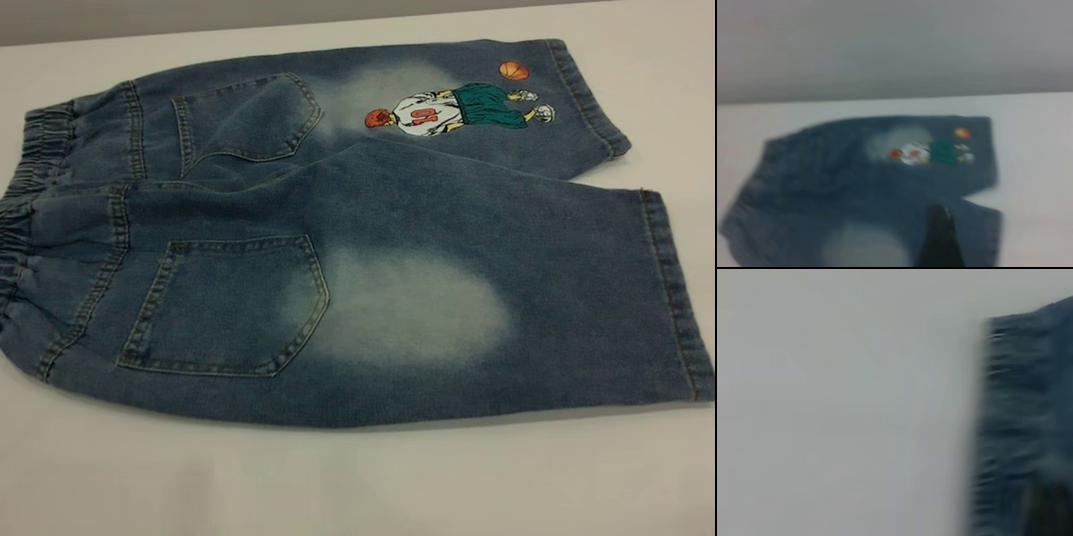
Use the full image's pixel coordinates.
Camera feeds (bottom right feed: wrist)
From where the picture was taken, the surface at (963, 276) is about 25.7 in away.
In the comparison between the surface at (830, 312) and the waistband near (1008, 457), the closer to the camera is the waistband near (1008, 457).
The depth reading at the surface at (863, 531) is 19.8 in.
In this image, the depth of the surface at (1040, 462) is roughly 20.5 in.
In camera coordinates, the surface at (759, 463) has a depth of 20.8 in.
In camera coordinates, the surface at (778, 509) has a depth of 20.0 in.
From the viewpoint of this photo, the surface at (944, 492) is 20.6 in away.
